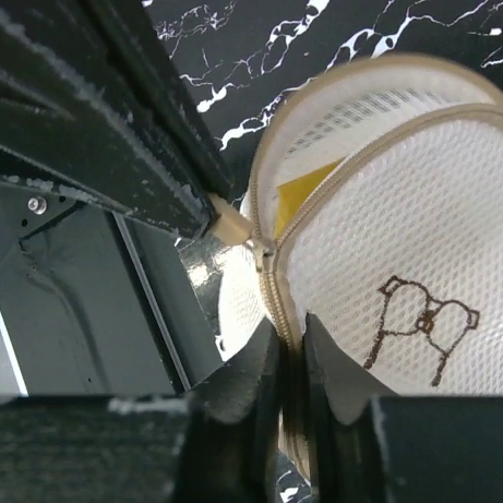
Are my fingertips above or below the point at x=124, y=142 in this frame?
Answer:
below
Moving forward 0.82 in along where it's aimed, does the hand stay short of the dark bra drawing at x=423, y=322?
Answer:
no
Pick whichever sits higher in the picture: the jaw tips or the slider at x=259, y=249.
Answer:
the slider at x=259, y=249
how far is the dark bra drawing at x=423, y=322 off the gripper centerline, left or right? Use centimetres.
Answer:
5.2 cm to the right
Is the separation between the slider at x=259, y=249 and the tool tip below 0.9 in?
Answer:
no
